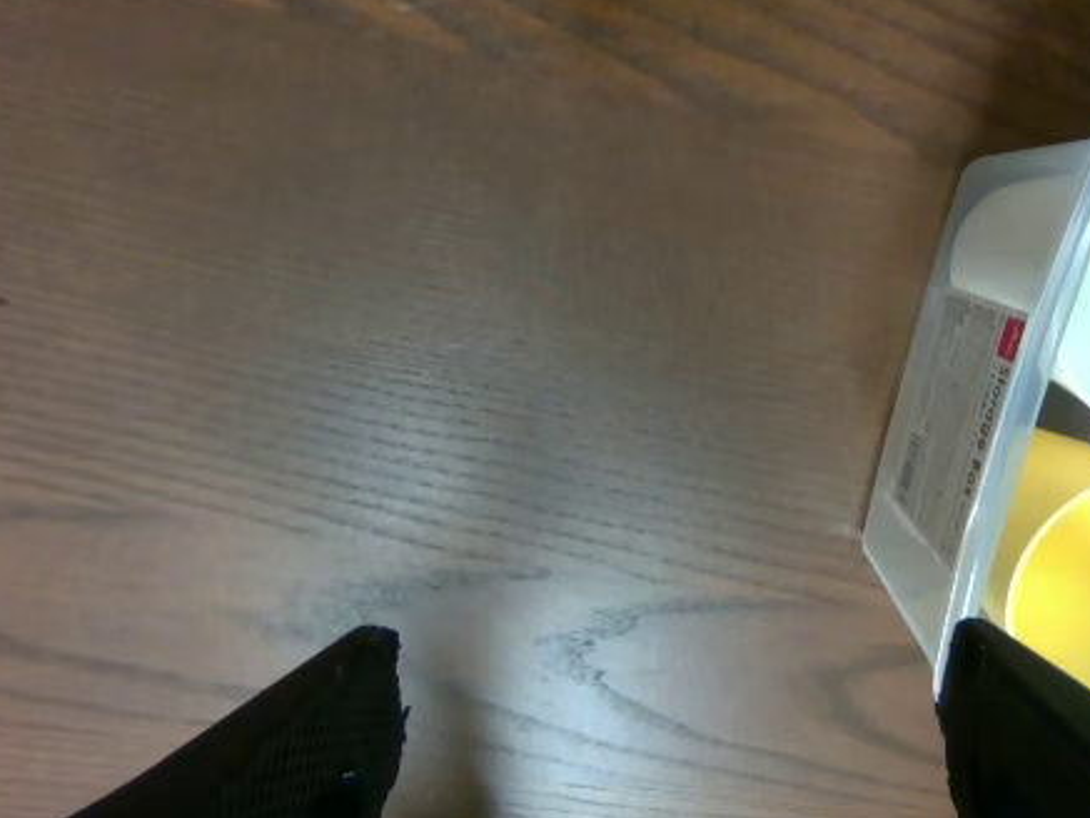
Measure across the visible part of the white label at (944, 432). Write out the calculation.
Physical span ≈ 7.8 cm
Edge pixels: (916, 529), (984, 302)
Apparent span = √((984 - 916)² + (529 - 302)²) = 237 px
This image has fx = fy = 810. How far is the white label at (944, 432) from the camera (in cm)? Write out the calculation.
Distance = focal length · physical span / apparent span = 810 · 7.8 / 237 = 26.7 cm
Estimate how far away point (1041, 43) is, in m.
0.288
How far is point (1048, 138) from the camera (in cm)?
29.7
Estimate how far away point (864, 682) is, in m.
0.350
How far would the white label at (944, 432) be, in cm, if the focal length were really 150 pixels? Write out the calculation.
Distance = focal length · physical span / apparent span = 150 · 7.8 / 237 = 4.9 cm
